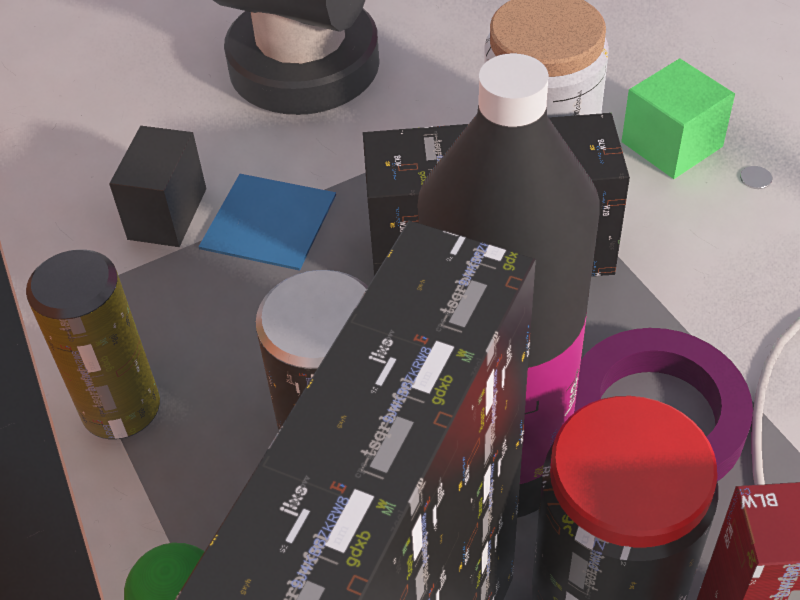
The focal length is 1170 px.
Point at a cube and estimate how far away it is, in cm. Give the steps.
Location: (677, 117)
Endpoints: (647, 160), (704, 74)
Size in pixels = √((704 − 647)² + (160 − 74)²) = 103 px
Real size ≈ 7.6 cm
Depth = focal length × real size / size in pixels = 1170 × 7.6 / 103 = 86.3 cm
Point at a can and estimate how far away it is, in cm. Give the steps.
Location: (94, 342)
Endpoints: (55, 361), (135, 327)
Size in pixels = √((135 − 55)² + (361 − 327)²) = 87 px
Real size ≈ 5.1 cm
Depth = focal length × real size / size in pixels = 1170 × 5.1 / 87 = 68.6 cm
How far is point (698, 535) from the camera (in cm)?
57.0
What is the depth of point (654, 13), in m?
1.03
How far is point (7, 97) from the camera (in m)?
1.00
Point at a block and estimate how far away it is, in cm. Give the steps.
Location: (158, 186)
Endpoints: (149, 242), (166, 129)
Size in pixels = √((166 − 149)² + (242 − 129)²) = 114 px
Real size ≈ 8.5 cm
Depth = focal length × real size / size in pixels = 1170 × 8.5 / 114 = 87.2 cm
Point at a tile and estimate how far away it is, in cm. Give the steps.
Location: (268, 221)
Endpoints: (219, 210), (318, 231)
Size in pixels = √((318 − 219)² + (231 − 210)²) = 101 px
Real size ≈ 8.1 cm
Depth = focal length × real size / size in pixels = 1170 × 8.1 / 101 = 93.8 cm
